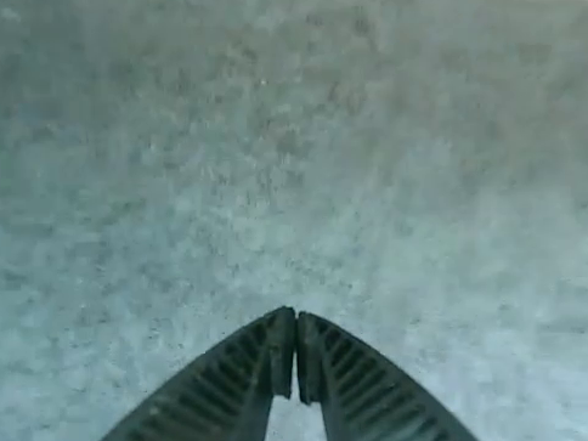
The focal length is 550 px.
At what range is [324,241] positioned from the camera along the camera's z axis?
191 mm

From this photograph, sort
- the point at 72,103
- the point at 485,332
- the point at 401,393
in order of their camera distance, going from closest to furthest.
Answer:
the point at 401,393 → the point at 485,332 → the point at 72,103

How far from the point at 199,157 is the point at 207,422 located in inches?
4.91

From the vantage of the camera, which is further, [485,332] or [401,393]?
[485,332]

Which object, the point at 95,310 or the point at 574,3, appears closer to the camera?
the point at 95,310

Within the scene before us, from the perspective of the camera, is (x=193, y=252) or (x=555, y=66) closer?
(x=193, y=252)

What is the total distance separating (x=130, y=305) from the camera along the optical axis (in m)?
0.184

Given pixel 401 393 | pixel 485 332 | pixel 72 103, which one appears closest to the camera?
pixel 401 393

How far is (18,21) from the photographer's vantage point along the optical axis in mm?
221

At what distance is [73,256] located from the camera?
0.621 feet

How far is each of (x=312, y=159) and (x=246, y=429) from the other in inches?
4.86

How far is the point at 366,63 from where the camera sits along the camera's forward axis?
21.6 cm

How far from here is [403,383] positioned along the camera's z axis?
3.94 inches

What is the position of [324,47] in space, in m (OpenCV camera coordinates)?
(0.012, -0.069, 0.218)

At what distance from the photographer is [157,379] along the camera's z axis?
0.575 ft

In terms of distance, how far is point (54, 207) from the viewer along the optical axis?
0.195 m

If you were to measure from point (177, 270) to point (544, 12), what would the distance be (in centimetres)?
18.2

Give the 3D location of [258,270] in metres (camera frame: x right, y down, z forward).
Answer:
(-0.012, 0.017, 0.187)

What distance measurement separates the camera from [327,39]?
0.219 m

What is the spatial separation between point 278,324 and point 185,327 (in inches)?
2.71

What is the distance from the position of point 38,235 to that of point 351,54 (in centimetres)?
13.2

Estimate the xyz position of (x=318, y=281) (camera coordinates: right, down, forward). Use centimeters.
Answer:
(0.9, 2.1, 18.6)

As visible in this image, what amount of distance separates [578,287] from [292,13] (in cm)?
15.1
